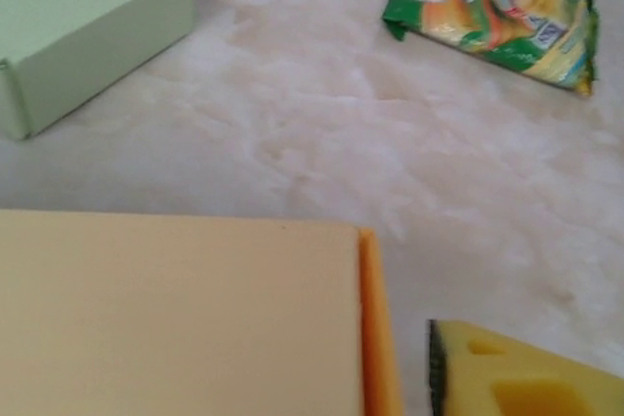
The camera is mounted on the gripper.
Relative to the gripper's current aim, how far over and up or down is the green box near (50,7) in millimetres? 141 millimetres to the left and 29 millimetres up, then it's aligned.
